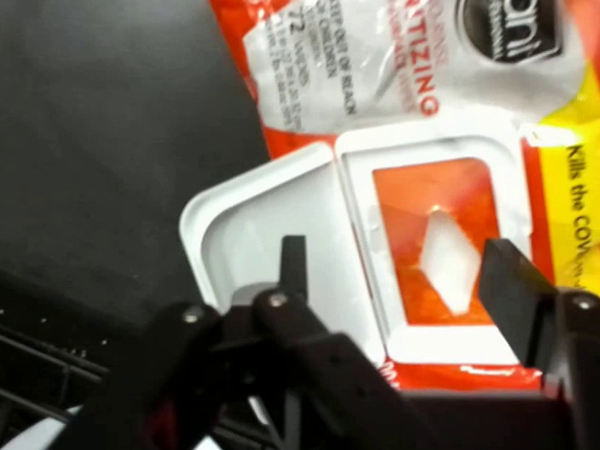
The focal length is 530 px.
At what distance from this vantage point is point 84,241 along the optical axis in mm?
299

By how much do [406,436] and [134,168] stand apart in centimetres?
23.2

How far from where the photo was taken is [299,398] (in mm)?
99

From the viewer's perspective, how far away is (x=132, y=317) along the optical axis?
31.2cm

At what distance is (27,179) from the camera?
29.2 centimetres

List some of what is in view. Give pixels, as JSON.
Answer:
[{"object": "orange Sani wipes packet", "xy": [466, 90]}]

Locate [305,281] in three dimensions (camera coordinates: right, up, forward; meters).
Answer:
(0.001, -0.015, 0.135)

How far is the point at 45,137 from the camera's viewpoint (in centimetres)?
27.9

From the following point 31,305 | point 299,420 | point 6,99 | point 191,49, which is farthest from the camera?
point 31,305

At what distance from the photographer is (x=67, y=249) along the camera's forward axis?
30.4 centimetres

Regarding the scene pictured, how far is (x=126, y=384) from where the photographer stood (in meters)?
0.09

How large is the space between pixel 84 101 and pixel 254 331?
19.8cm

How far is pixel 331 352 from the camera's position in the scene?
0.318 feet

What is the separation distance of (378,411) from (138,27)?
22.2 centimetres

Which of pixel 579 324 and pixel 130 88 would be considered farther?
pixel 130 88

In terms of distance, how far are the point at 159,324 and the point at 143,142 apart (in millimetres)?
176

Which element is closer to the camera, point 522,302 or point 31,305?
point 522,302

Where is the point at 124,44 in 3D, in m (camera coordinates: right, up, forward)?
(-0.084, 0.086, 0.250)
